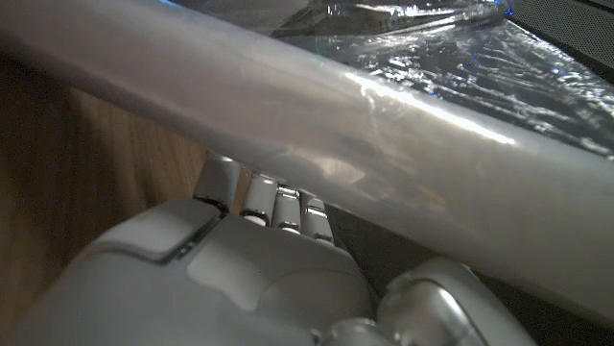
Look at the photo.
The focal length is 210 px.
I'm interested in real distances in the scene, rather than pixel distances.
The spot at pixel (x=140, y=189) and the spot at pixel (x=130, y=167) sit about 0.5 inches from each other.
Along the camera's viewing axis, the spot at pixel (x=184, y=144) is 6.5 inches out.
The range from the camera to the spot at pixel (x=160, y=191) is 4.5 inches.
In camera coordinates, the spot at pixel (x=163, y=193) has a depth of 4.5 inches.
The image puts the spot at pixel (x=130, y=167) at a depth of 4.2 inches.
The camera sees the spot at pixel (x=138, y=189) at a depth of 4.1 inches.
In the real scene, the spot at pixel (x=163, y=193) and the spot at pixel (x=144, y=182) are separated by 0.4 inches, point to point.
